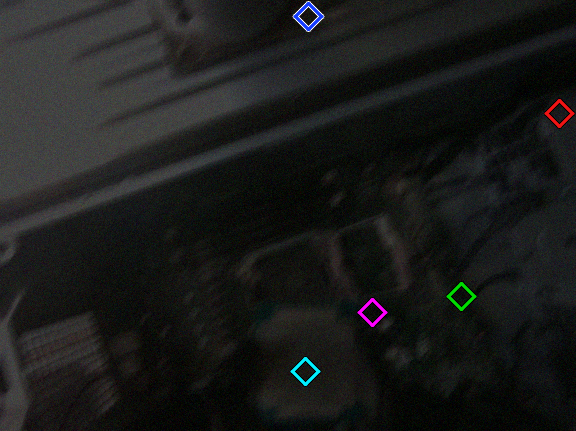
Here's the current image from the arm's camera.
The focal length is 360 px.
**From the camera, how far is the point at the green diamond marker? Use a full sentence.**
The picture puts the point at the green diamond marker at a depth of 30.5 centimeters.

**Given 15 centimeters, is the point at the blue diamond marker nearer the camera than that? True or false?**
false

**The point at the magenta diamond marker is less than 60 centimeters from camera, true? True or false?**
true

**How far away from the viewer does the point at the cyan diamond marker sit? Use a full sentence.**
The point at the cyan diamond marker has a depth from the camera of 15.5 centimeters.

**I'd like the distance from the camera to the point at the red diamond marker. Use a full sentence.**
The point at the red diamond marker lies at roughly 24.5 centimeters from the camera.

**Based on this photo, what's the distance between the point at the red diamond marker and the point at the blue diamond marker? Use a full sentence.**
Going straight from the point at the red diamond marker to the point at the blue diamond marker covers 23.8 centimeters.

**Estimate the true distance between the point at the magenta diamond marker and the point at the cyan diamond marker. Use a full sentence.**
The distance of the point at the magenta diamond marker from the point at the cyan diamond marker is about 17.4 centimeters.

